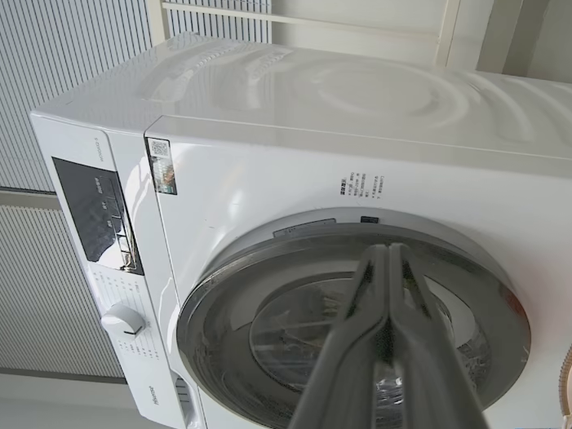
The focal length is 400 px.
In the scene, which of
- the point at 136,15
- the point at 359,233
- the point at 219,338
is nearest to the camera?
the point at 359,233

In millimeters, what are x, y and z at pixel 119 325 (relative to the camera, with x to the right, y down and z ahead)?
(-219, 151, 591)

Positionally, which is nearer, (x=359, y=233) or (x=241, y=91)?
(x=359, y=233)

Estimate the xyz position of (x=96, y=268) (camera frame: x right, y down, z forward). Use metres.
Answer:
(-0.232, 0.069, 0.557)

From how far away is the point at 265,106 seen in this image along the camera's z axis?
517 mm

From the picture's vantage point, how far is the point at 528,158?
42.7 centimetres

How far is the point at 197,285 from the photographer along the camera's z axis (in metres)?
0.496

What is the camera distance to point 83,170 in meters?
0.481

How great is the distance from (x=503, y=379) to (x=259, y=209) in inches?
16.44

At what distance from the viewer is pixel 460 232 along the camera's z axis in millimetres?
443

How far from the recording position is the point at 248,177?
0.449m

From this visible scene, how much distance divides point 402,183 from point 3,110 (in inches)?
60.46

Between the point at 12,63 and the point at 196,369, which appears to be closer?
the point at 196,369

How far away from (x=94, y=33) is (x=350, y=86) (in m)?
1.055

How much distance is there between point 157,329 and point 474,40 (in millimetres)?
1185

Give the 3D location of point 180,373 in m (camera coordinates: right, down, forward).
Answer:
(-0.159, 0.246, 0.656)

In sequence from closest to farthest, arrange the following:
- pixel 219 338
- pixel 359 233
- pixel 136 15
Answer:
pixel 359 233
pixel 219 338
pixel 136 15

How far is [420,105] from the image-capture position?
538mm

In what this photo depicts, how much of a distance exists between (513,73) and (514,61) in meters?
0.033

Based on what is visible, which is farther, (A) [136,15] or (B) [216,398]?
(A) [136,15]

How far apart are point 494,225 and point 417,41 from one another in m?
0.957

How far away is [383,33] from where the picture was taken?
47.44 inches

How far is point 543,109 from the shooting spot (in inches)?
22.07
